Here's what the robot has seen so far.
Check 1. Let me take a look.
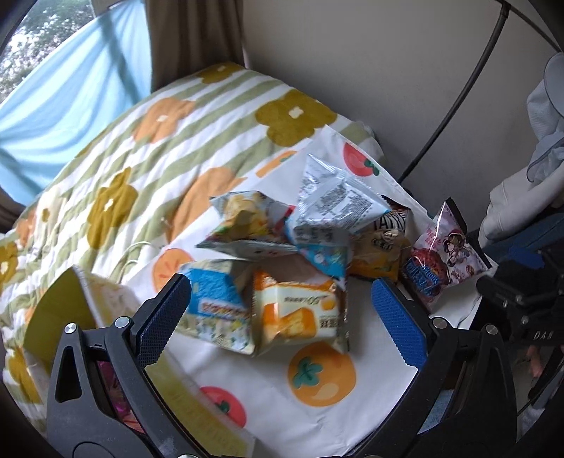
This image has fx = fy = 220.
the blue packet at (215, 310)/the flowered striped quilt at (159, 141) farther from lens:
flowered striped quilt
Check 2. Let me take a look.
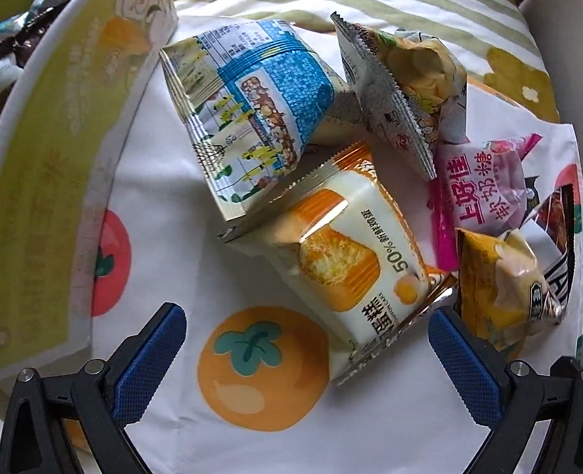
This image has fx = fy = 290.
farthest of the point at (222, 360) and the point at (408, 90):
point at (222, 360)
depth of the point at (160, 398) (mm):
167
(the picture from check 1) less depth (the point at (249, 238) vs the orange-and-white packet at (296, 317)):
orange-and-white packet at (296, 317)
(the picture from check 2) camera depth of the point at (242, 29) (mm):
123
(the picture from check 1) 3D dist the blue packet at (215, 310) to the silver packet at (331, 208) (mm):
151
